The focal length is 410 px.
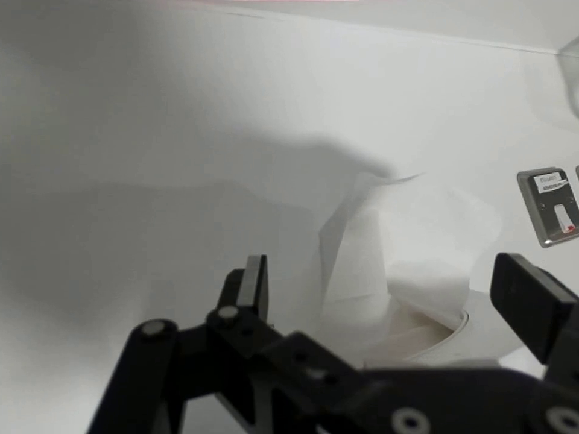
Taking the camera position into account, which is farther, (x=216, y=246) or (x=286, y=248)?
(x=286, y=248)

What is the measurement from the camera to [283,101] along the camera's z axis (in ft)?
1.100

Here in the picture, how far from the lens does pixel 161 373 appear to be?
0.092 metres

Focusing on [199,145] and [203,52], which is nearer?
[199,145]

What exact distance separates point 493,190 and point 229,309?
0.390 m

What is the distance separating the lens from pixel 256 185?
1.000ft

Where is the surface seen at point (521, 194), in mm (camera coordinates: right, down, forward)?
(252, -25, 446)

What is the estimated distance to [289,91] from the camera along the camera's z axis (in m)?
0.341

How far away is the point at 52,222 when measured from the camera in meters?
0.241

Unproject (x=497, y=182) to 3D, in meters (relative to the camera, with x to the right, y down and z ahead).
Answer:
(0.219, -0.037, 0.432)

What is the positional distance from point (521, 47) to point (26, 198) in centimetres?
56.2

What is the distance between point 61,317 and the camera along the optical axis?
231 mm

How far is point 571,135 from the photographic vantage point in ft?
1.717

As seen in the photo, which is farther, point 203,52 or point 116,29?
point 203,52

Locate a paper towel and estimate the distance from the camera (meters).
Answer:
[427, 235], 0.241 meters

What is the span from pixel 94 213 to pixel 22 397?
0.343ft

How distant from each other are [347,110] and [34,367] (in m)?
0.292

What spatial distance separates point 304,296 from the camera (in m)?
0.299
